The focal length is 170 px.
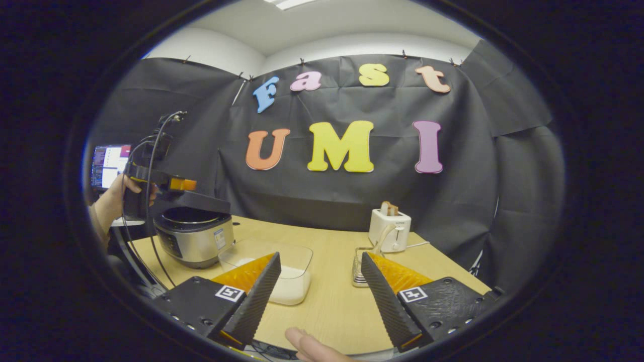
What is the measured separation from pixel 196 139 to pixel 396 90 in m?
1.29

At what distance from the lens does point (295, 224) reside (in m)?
0.93

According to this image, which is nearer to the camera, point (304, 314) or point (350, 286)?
point (304, 314)

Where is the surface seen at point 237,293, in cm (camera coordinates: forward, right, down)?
(6.5, -4.4, 5.9)

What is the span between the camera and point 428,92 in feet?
1.98

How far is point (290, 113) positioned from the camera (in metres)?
0.92

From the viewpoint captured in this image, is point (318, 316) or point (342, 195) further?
point (342, 195)

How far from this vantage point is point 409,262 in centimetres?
47.4

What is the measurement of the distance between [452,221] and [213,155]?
159.0 cm

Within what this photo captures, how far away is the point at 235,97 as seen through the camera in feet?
3.27

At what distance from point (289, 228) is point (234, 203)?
0.49 m

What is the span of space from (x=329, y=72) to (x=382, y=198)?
0.99 m

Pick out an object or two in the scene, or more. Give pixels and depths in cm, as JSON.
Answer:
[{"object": "wooden table", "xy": [327, 301], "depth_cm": 30.4}, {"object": "white toaster", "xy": [378, 227], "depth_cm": 62.8}, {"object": "rice cooker", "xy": [193, 239], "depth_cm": 33.1}]

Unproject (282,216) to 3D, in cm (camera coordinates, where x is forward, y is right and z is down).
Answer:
(94.8, -22.0, 13.4)

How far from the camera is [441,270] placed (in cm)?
37.8

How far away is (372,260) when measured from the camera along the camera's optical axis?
0.409ft

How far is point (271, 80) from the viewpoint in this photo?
954 millimetres

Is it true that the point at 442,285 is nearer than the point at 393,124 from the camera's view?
Yes
